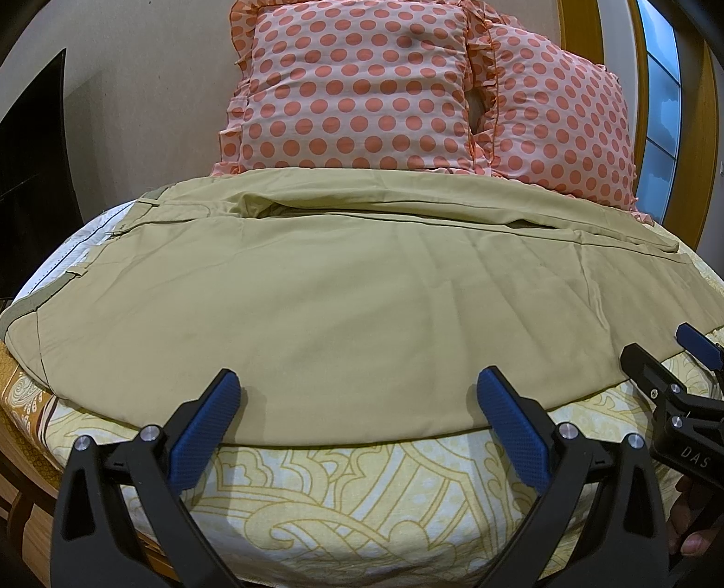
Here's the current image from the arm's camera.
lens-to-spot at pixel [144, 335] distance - 13 cm.
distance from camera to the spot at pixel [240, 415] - 10 cm.
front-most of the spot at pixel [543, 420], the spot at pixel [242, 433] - The spot at pixel [543, 420].
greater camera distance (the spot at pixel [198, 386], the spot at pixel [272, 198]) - The spot at pixel [272, 198].
